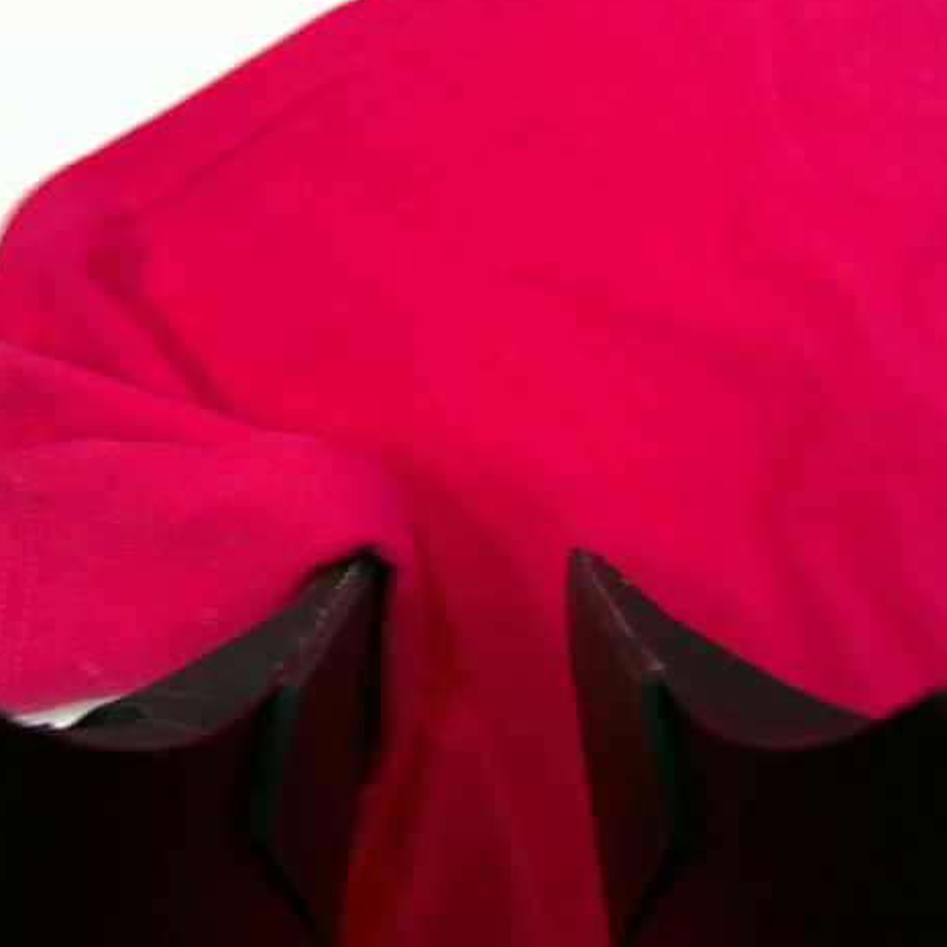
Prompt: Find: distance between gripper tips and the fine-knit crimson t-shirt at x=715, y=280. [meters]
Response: About 0.091 meters.

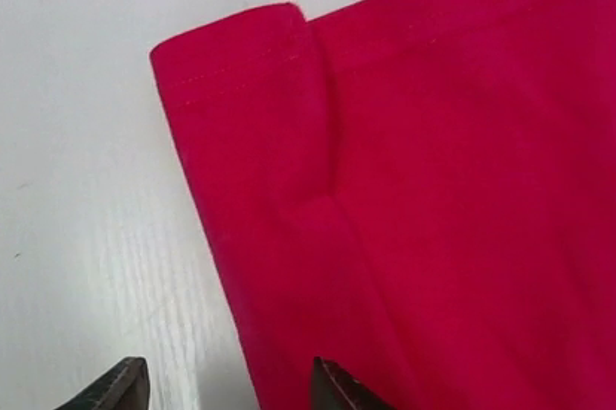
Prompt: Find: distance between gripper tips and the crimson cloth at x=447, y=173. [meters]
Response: About 0.087 meters.

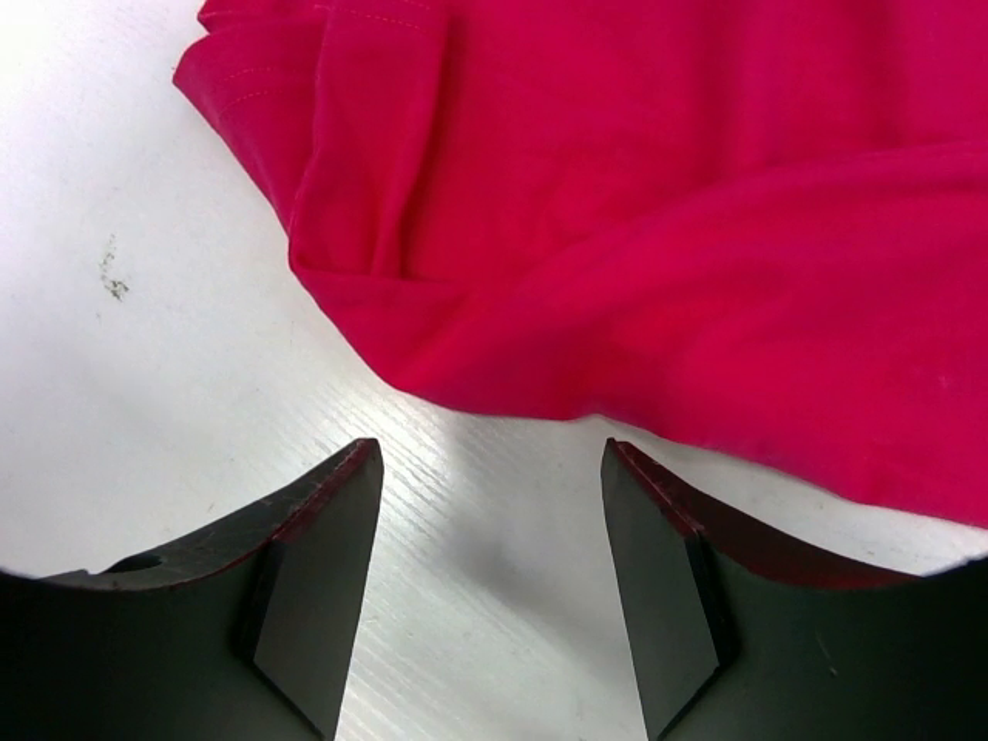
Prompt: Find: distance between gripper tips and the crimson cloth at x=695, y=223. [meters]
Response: About 0.080 meters.

